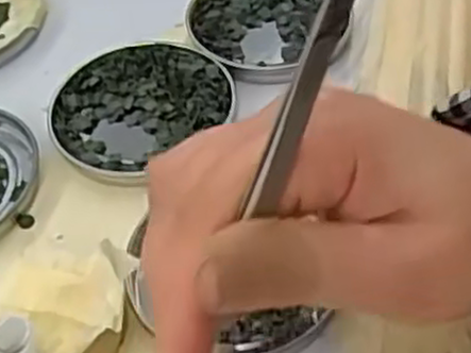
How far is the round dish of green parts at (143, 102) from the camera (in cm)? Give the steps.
Endpoints: (60, 153), (211, 58)
Physical size ≈ 7.8 cm
Size in pixels = sqrt((211 - 60)^2 + (153 - 58)^2) = 178 px
Focal length ≈ 800 px
Depth = focal length * physical size / size in pixels = 800 * 7.8 / 178 = 35.1 cm
